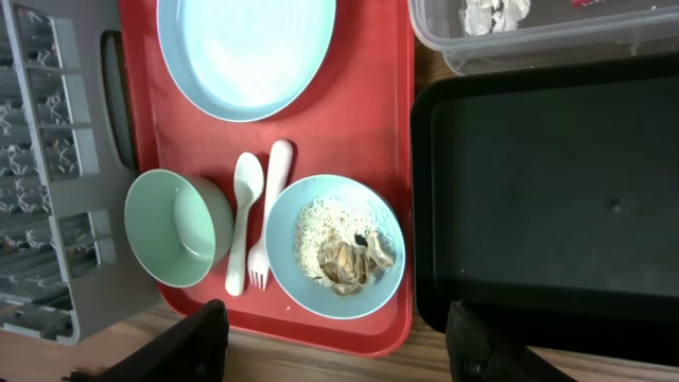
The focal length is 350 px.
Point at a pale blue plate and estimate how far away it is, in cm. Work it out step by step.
Position in the image: (312, 295)
Edges: (265, 247), (404, 247)
Size in pixels = 404 - 265 = 139 px
Actual size ≈ 11.9 cm
Depth = focal length × actual size / size in pixels = 350 × 11.9 / 139 = 30.0 cm
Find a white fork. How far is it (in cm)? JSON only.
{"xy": [281, 149], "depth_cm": 31.8}
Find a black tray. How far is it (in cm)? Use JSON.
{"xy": [545, 143], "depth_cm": 24.5}
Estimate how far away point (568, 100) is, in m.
0.235
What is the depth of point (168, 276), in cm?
35.6
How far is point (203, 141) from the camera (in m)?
0.360
